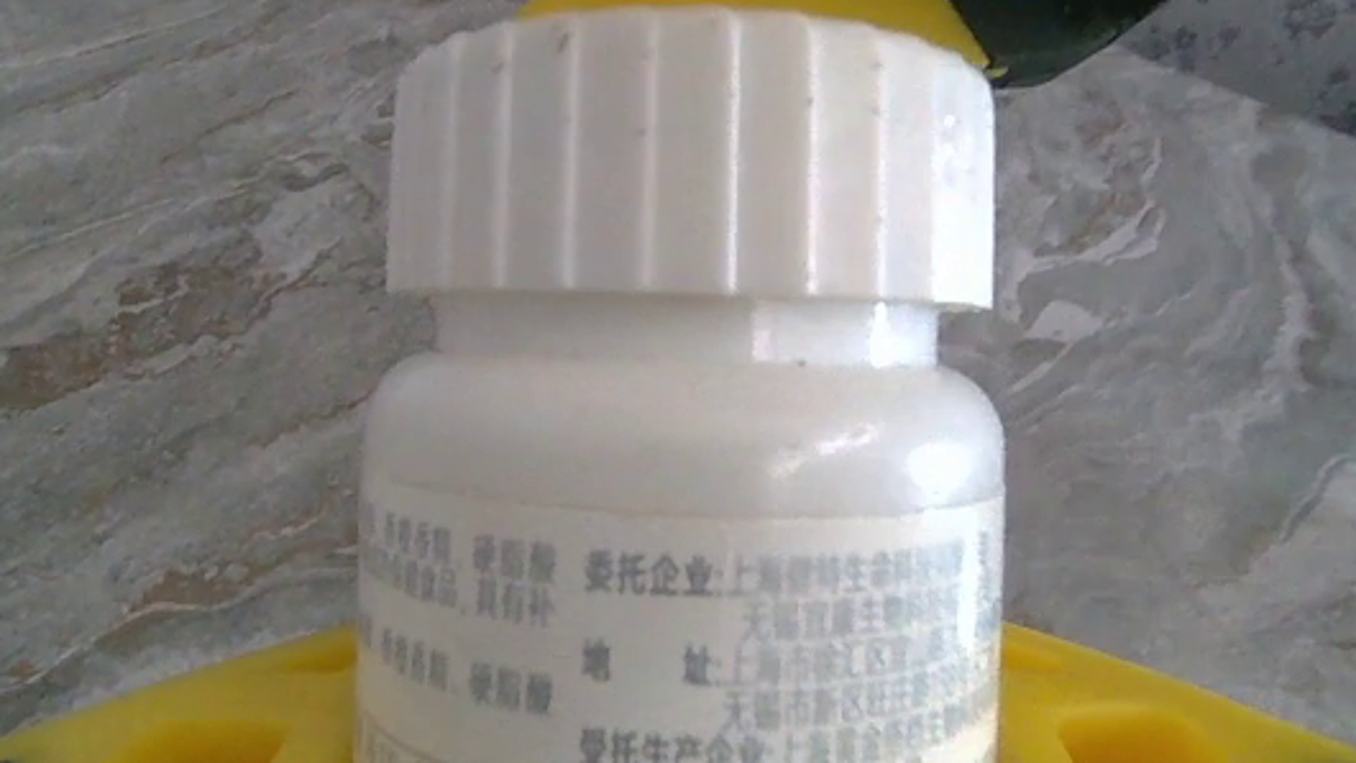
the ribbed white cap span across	0.6 inches
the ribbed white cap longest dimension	1.5 inches
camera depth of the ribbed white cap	2.1 inches
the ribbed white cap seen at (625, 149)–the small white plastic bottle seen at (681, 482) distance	0.7 inches
